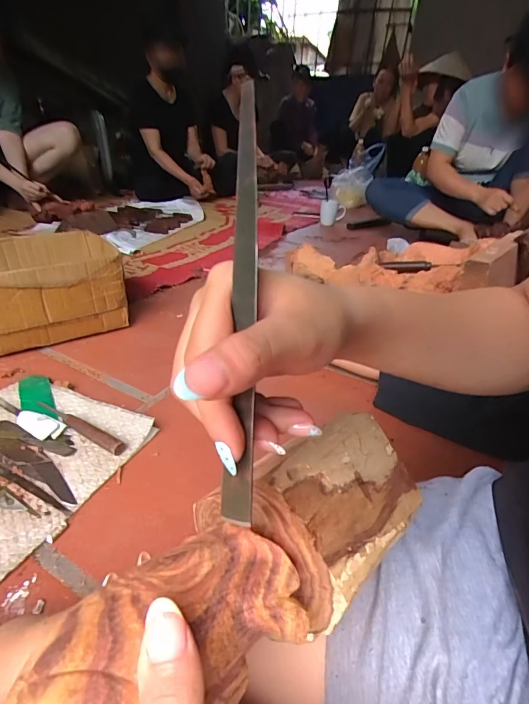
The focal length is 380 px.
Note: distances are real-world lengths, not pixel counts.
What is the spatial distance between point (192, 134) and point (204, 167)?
37.1 cm

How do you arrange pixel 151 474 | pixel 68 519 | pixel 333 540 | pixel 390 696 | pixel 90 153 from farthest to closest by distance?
pixel 90 153 > pixel 151 474 > pixel 68 519 > pixel 390 696 > pixel 333 540

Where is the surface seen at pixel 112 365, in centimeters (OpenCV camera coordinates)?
(-27.9, 2.4, 70.7)

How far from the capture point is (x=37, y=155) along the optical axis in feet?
5.426

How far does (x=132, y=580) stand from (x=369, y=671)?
0.512ft

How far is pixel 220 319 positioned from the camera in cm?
16.3

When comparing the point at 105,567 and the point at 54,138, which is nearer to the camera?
the point at 105,567

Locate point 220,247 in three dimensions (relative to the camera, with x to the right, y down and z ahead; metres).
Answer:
(-0.167, -0.396, 1.451)

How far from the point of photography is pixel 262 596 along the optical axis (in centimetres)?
16.0

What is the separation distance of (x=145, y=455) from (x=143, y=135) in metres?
2.075

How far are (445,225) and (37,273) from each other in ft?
4.644

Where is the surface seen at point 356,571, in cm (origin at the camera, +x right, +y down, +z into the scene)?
(4.5, 10.8, 18.9)

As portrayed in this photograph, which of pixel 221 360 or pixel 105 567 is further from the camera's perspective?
pixel 105 567

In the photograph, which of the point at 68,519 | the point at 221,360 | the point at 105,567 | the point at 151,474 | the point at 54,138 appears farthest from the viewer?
the point at 54,138

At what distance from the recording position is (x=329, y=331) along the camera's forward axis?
17.2 centimetres

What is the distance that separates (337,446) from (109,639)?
144 millimetres

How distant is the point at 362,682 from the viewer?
0.217 m

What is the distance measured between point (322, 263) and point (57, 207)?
1.164m

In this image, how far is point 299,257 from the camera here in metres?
1.031

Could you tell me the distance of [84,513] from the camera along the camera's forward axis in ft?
1.452

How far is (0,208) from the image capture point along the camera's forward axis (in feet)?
5.685

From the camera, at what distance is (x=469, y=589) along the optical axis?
9.58 inches
